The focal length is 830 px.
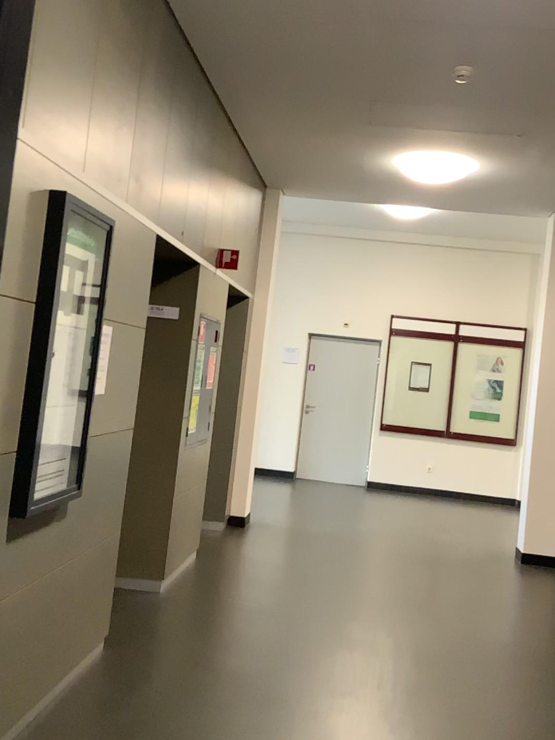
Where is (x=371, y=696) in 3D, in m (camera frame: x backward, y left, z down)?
(-3.87, -0.43, 1.49)

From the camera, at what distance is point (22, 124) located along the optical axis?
2.66 meters

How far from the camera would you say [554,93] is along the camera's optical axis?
4340mm

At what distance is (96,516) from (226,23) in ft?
7.84

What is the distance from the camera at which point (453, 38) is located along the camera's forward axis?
3.82 meters

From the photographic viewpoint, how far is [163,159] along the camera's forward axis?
13.8 feet

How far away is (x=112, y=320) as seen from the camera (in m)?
3.66

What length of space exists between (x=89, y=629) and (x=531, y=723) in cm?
200

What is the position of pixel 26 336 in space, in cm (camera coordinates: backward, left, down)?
(-280, 83, -11)

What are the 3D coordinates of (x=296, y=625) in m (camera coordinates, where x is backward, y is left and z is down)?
(-4.79, -0.11, 1.45)

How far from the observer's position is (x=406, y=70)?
14.0ft

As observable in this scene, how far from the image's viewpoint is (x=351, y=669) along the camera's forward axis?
13.8 feet

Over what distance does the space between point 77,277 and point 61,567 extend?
1.17m

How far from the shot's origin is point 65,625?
11.5 ft

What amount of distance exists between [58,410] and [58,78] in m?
1.18

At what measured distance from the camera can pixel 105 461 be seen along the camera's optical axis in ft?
12.4
